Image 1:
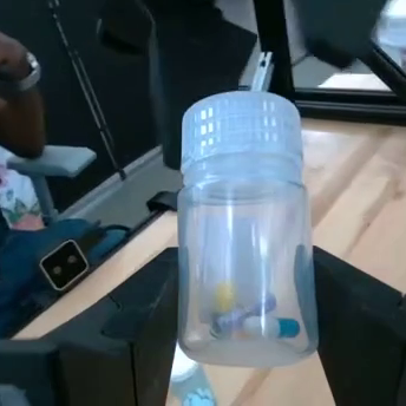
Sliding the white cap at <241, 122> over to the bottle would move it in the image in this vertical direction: down.
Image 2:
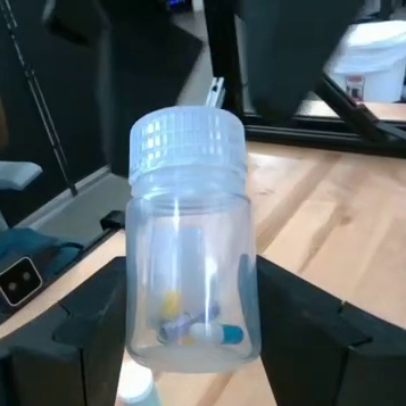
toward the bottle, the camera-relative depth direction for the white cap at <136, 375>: closer
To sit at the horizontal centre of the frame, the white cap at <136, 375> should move right.
